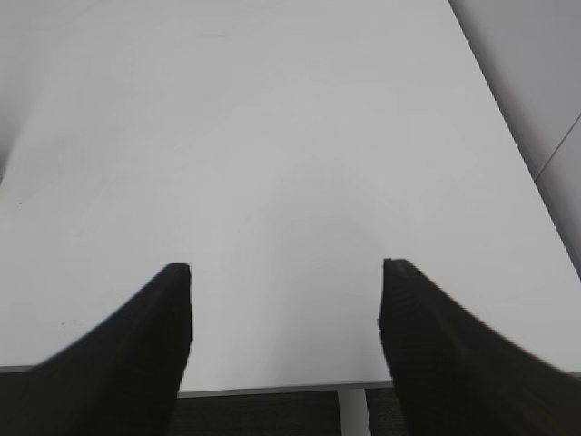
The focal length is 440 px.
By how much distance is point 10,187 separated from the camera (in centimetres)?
42.6

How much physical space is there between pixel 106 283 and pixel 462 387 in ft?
1.15

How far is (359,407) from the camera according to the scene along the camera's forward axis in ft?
3.21

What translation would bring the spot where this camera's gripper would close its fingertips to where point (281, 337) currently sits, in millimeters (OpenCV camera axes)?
(-7, 79, 223)

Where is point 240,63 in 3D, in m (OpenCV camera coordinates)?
(-0.063, -0.166, 0.537)

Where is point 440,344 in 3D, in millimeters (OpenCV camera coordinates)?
(27, 26, 81)

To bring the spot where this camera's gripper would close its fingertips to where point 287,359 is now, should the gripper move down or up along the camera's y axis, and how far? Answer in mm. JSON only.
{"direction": "down", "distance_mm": 93}

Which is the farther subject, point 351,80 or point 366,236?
point 351,80

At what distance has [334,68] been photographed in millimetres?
532

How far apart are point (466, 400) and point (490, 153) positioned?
0.43m

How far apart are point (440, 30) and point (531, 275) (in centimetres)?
34.7

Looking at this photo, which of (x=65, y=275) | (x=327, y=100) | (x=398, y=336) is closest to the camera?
(x=398, y=336)

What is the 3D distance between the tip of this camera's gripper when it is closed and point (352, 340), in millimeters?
241

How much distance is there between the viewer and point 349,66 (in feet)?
1.75

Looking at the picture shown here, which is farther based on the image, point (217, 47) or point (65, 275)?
point (217, 47)

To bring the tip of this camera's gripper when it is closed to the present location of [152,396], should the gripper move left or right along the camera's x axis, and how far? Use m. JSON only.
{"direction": "left", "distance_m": 0.027}

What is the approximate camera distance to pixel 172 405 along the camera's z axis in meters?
0.10

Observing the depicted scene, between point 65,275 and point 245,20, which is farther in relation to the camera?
point 245,20

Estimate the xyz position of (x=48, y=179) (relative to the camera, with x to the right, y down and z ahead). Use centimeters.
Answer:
(-23.5, -2.1, 43.2)

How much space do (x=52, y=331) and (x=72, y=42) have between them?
1.227ft

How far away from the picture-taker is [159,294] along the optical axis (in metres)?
0.10

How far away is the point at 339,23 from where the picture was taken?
58.5cm

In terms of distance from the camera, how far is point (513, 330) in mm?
347

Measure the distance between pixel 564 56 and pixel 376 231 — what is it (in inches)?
9.86

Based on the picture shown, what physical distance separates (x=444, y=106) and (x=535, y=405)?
474mm

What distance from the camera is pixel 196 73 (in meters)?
0.53

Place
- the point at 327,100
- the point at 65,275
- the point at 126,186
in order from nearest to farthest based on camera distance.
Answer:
the point at 65,275 → the point at 126,186 → the point at 327,100
